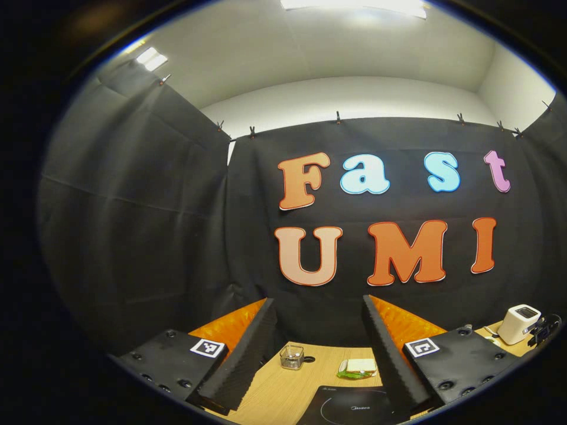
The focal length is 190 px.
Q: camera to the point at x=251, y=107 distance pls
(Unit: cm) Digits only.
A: 146.9
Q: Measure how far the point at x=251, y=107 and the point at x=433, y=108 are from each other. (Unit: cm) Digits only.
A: 158.9
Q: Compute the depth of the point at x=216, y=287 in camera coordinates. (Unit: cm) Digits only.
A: 72.7
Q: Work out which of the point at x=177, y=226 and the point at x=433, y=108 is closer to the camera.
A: point at x=177, y=226
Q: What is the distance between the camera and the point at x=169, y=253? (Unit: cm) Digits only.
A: 56.1
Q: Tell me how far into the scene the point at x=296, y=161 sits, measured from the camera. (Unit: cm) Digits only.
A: 73.4
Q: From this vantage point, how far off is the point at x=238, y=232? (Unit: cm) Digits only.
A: 78.6
